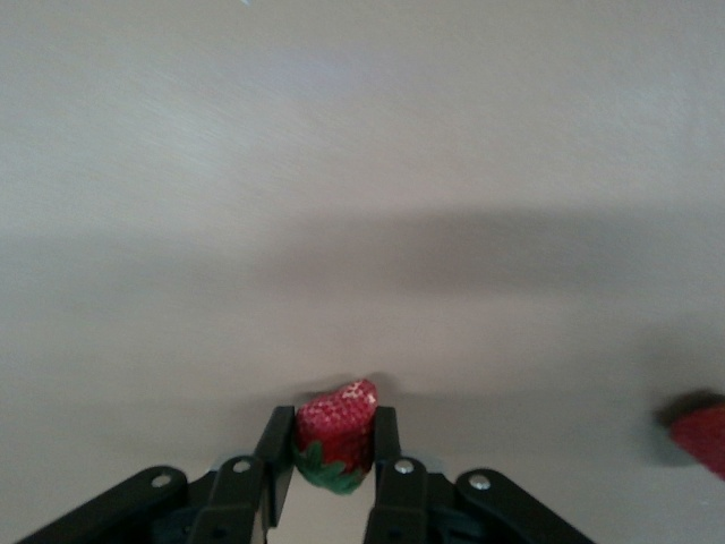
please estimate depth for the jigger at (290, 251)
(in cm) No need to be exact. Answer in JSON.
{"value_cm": null}

Locate a strawberry and estimate the distance from the camera (cm). Answer in JSON.
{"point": [338, 422], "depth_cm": 14}

Depth to the spot at pixel (605, 295), please. (in cm) No need to be exact. Answer in JSON.
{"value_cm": 16}

